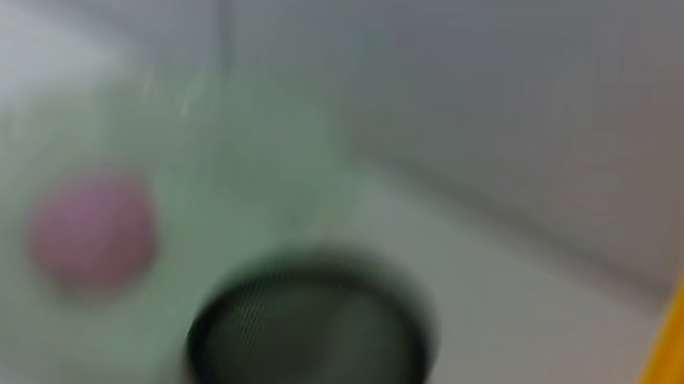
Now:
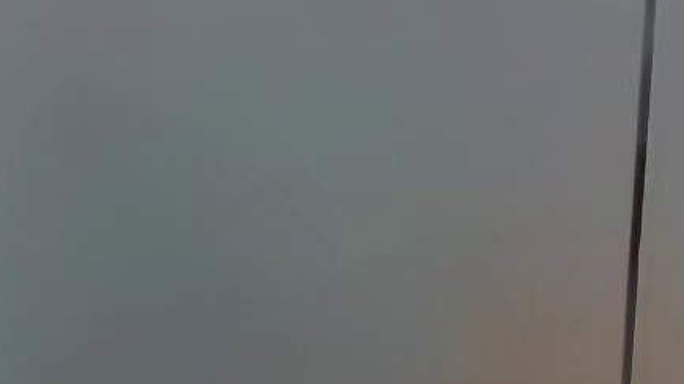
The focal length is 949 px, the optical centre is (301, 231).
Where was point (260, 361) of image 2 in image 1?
[616, 37]
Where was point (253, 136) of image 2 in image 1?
out of view
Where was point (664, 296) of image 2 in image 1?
out of view
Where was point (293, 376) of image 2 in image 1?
[649, 58]
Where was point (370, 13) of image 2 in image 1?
out of view
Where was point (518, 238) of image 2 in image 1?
out of view
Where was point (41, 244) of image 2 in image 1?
out of view
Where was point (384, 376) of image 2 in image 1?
out of view
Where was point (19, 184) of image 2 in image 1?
out of view
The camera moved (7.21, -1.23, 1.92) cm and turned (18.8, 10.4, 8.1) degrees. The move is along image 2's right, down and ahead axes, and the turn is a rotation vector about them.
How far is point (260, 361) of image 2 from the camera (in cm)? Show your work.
In image 1: (616, 37)
Lens distortion: small
Corrected for the turn = (616, 37) rotated by (-18.8, -10.4, -8.1) degrees = (422, 325)
Shift in x = 422 - 260 = 162 px
Pixels from centre = 422 - 301 = 121 px
Depth = (focal length * move right - pixels from centre * move ahead) / shift = (949 * 7.21 - 121 * 1.92) / 162 = (6842.29 - 232.32) / 162 = 6609.97 / 162 = 40.8 cm
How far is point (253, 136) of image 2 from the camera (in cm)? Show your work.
In image 1: out of view, so can't triangulate
Depth: about 37.0 cm
